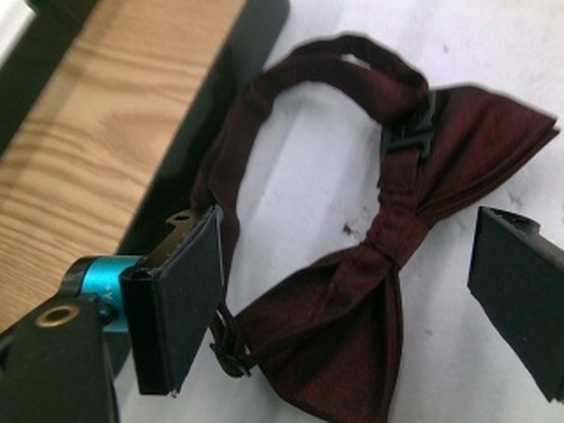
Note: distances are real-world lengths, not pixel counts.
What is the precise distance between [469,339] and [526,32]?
0.122m

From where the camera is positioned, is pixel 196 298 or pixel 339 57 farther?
pixel 339 57

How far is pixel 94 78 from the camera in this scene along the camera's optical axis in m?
0.182

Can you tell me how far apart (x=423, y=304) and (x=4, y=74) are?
194 mm

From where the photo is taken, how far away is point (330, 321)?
11.2 cm

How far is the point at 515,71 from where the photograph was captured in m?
0.142

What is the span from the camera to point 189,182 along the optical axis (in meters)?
0.147

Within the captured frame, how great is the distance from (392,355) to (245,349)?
0.044 meters

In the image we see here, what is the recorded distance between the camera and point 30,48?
0.177m

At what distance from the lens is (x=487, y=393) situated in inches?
4.47

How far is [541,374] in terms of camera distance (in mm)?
68

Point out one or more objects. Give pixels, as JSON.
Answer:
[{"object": "dark red bow tie", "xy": [358, 291]}]

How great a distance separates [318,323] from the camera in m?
0.112

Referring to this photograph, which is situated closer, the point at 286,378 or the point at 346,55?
the point at 286,378

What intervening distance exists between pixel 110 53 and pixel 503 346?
203 millimetres

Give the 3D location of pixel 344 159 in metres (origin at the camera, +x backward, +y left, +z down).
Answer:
(-0.149, -0.025, -0.020)

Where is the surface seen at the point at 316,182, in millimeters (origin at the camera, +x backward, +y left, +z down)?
(-149, -14, -11)

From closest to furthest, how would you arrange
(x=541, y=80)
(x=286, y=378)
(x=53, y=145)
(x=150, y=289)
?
1. (x=150, y=289)
2. (x=286, y=378)
3. (x=541, y=80)
4. (x=53, y=145)
